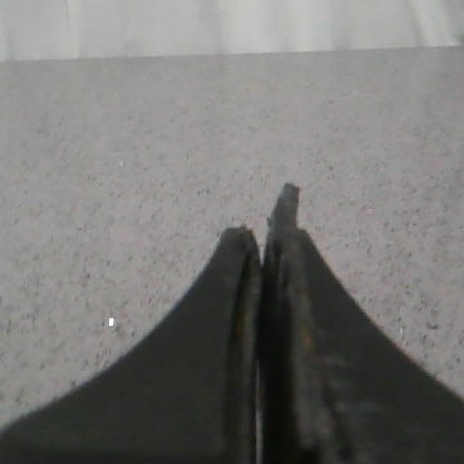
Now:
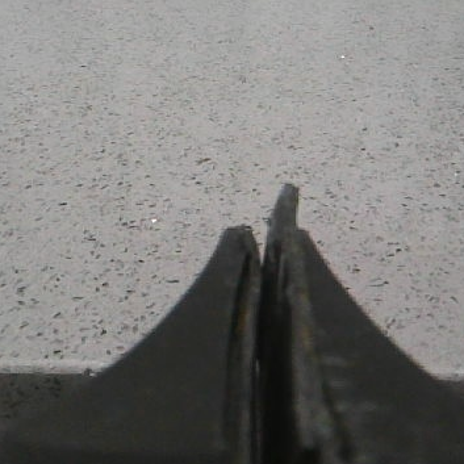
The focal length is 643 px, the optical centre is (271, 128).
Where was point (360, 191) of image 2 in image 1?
hidden
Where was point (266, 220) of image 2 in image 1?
hidden
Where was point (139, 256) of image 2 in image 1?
hidden
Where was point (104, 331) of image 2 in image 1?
out of view
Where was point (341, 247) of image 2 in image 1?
hidden
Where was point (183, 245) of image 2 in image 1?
hidden
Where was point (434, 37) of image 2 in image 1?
[385, 174]
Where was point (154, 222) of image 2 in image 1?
hidden
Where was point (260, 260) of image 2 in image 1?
on the gripper
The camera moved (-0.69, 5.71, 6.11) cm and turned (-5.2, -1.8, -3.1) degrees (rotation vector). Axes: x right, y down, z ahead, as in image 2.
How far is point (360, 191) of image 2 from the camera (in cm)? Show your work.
In image 1: hidden, so can't triangulate
Estimated depth ≈ 26.8 cm
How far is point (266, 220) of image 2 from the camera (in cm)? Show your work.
In image 1: hidden, so can't triangulate
Estimated depth ≈ 25.0 cm
